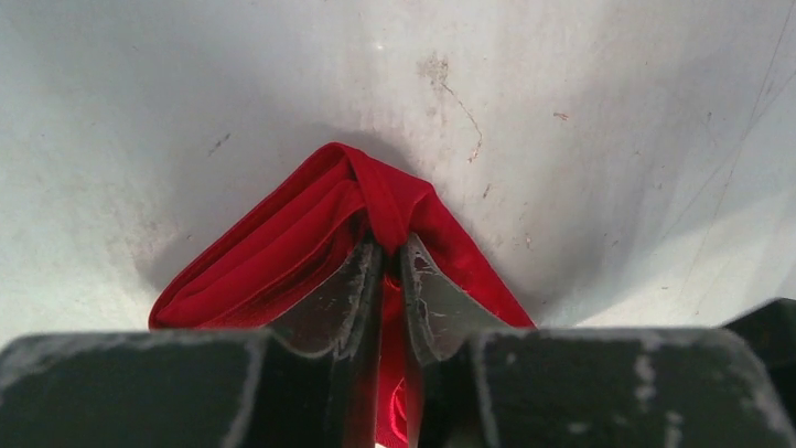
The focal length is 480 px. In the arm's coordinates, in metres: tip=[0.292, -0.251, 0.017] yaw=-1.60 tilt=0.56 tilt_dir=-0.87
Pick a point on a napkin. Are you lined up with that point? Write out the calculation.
Napkin: pixel (289, 238)
Going straight down, the gripper lands at: (376, 225)
Offset right in the image ≈ -0.031 m
Offset up in the image ≈ 0.013 m (measured in the arm's xy plane; from this camera angle, the point appears below the landing spot)
Image right, in the arm's axes = (cos(yaw), sin(yaw)) = (cos(-1.60), sin(-1.60)) = (-0.029, -1.000)
Image up, in the arm's axes = (-sin(yaw), cos(yaw)) = (1.000, -0.029)
Move = offset right · image right + offset up · image up = -0.031 · (-0.029, -1.000) + 0.013 · (1.000, -0.029) = (0.014, 0.031) m
New position = tip + move = (0.292, -0.251) + (0.014, 0.031) = (0.306, -0.220) m
Length of the move = √(0.014² + 0.031²) = 0.034 m
Lined up (within 0.02 m)? 0.034 ≥ 0.02, so no
